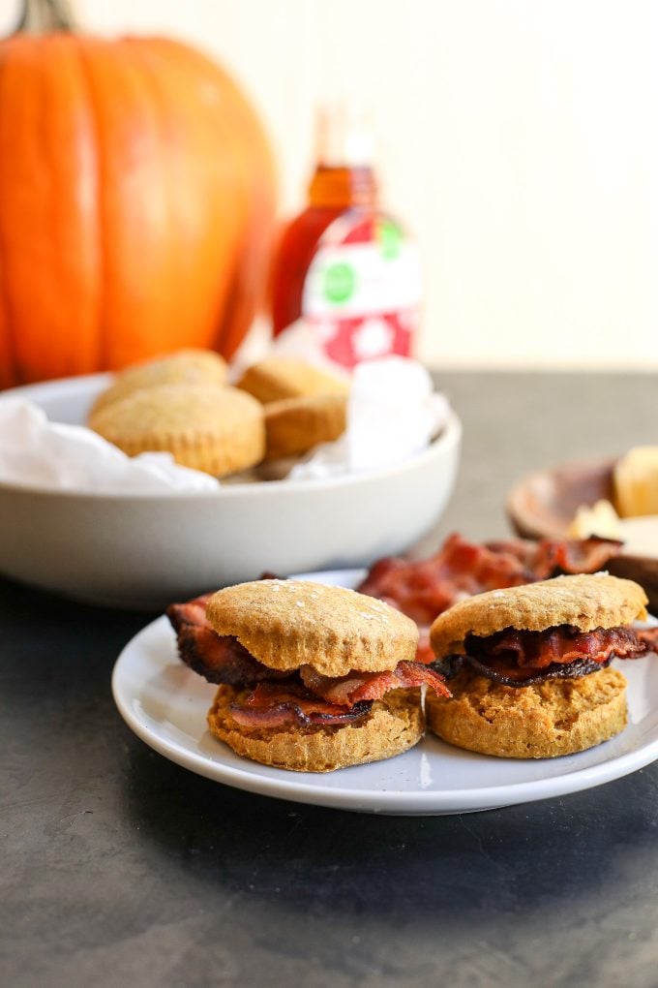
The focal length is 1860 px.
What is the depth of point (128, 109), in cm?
106.8
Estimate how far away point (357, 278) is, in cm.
110.8
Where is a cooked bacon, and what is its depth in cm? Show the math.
Pixel: (477, 571)
Edges: (361, 591), (619, 545)
Apparent size = √((619 − 361)² + (591 − 545)²) = 262 px
Actual size ≈ 10.2 cm
Depth = focal length × actual size / apparent size = 1860 × 10.2 / 262 = 72.4 cm
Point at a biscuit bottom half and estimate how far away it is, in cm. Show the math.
Pixel: (324, 741)
Edges: (218, 737), (421, 731)
Apparent size = √((421 − 218)² + (737 − 731)²) = 203 px
Actual size ≈ 6.2 cm
Depth = focal length × actual size / apparent size = 1860 × 6.2 / 203 = 56.8 cm
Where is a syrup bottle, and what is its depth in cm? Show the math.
Pixel: (346, 256)
Edges: (333, 109), (356, 362)
Apparent size = √((356 − 333)² + (362 − 109)²) = 254 px
Actual size ≈ 15.2 cm
Depth = focal length × actual size / apparent size = 1860 × 15.2 / 254 = 111.3 cm
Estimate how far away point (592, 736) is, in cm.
57.6
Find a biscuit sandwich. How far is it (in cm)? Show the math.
Pixel: (307, 672)
Edges: (174, 629), (421, 711)
Apparent size = √((421 − 174)² + (711 − 629)²) = 260 px
Actual size ≈ 8.0 cm
Depth = focal length × actual size / apparent size = 1860 × 8.0 / 260 = 57.2 cm
